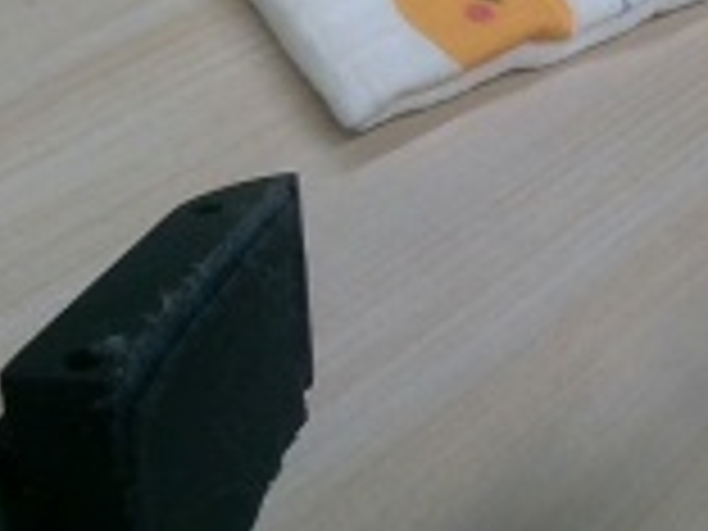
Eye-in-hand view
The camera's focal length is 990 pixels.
Question: Compute the depth of the surface at (506, 306) in camera coordinates. Report lengths in inches. Use a full sentence.
Answer: The surface at (506, 306) has a depth from the camera of 6.4 in.

Question: Compute the depth of the surface at (669, 428) in camera coordinates. Report lengths in inches. Use a full sentence.
Answer: The surface at (669, 428) has a depth from the camera of 6.1 in.

Question: Compute the depth of the surface at (592, 29) in camera coordinates. Report lengths in inches. Use a full sentence.
Answer: The surface at (592, 29) has a depth from the camera of 7.4 in.

Question: Compute the depth of the surface at (111, 138) in camera coordinates. Report lengths in inches. Use a full sentence.
Answer: The surface at (111, 138) has a depth from the camera of 6.9 in.

Question: Compute the depth of the surface at (88, 406) in camera coordinates. Report lengths in inches. Use a full sentence.
Answer: The surface at (88, 406) has a depth from the camera of 2.7 in.

Question: Compute the depth of the surface at (83, 306) in camera coordinates. Report lengths in inches. Use a full sentence.
Answer: The surface at (83, 306) has a depth from the camera of 3.1 in.

Question: what is distance of the surface at (347, 274) to the camera
Report lengths in inches. Use a full sentence.
Answer: The surface at (347, 274) sits 6.5 in from the camera.

Question: Report the point-to-point distance between the surface at (506, 306) and the surface at (347, 274). Report lengths in inches. Use a full sentence.
Answer: The vector from the surface at (506, 306) to the surface at (347, 274) has a length of 1.0 in.

